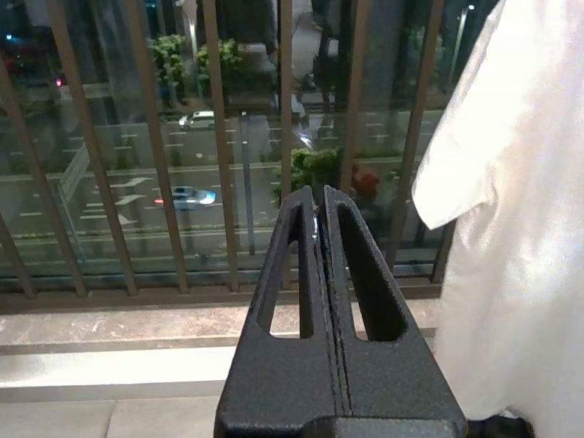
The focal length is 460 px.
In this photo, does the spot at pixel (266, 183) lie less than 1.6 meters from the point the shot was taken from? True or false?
True
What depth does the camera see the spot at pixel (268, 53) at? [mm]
About 863 millimeters
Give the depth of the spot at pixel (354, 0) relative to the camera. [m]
About 0.811 meters
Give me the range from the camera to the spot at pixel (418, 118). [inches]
About 37.4 inches
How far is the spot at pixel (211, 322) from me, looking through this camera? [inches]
About 47.4 inches
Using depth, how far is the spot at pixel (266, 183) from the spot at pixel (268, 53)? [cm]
About 29.2 centimeters
